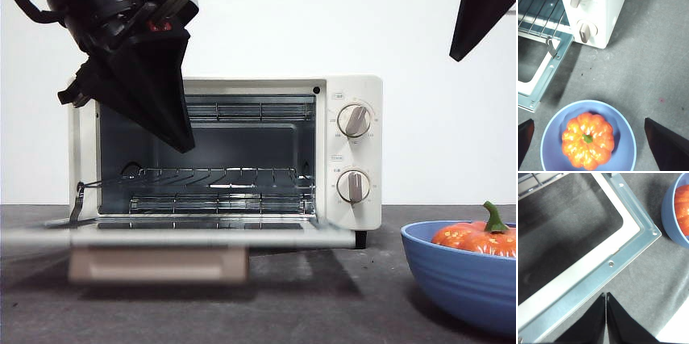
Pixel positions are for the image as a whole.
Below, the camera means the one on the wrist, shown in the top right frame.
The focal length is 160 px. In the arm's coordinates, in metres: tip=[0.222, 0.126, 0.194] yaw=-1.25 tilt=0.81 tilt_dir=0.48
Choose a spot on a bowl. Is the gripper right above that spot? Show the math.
Bowl: pixel (622, 124)
Spot straight below the gripper: (601, 139)
Offset right in the image ≈ 0.031 m
Offset up in the image ≈ 0.022 m
Image right, in the arm's axes = (cos(yaw), sin(yaw)) = (cos(-1.25), sin(-1.25)) = (0.315, -0.949)
Image up, in the arm's axes = (-sin(yaw), cos(yaw)) = (0.949, 0.315)
Move = offset right × image right + offset up × image up = 0.031 × (0.315, -0.949) + 0.022 × (0.949, 0.315) = (0.031, -0.022) m
Goal = tip + move = (0.222, 0.126) + (0.031, -0.022) = (0.253, 0.104) m
Distance to move = √(0.031² + (-0.022)²) = 0.038 m
Lined up (within 0.02 m)? 0.038 ≥ 0.02, so no
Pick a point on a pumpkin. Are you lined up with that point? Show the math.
Pumpkin: pixel (587, 144)
Spot straight below the gripper: (601, 139)
Offset right in the image ≈ -0.020 m
Offset up in the image ≈ -0.007 m
Image right, in the arm's axes = (cos(yaw), sin(yaw)) = (cos(-1.25), sin(-1.25)) = (0.315, -0.949)
Image up, in the arm's axes = (-sin(yaw), cos(yaw)) = (0.949, 0.315)
Move = offset right × image right + offset up × image up = -0.020 × (0.315, -0.949) + (-0.007) × (0.949, 0.315) = (-0.013, 0.017) m
Goal = tip + move = (0.222, 0.126) + (-0.013, 0.017) = (0.209, 0.143) m
Distance to move = √((-0.013)² + 0.017²) = 0.021 m
Lined up (within 0.02 m)? 0.021 ≥ 0.02, so no
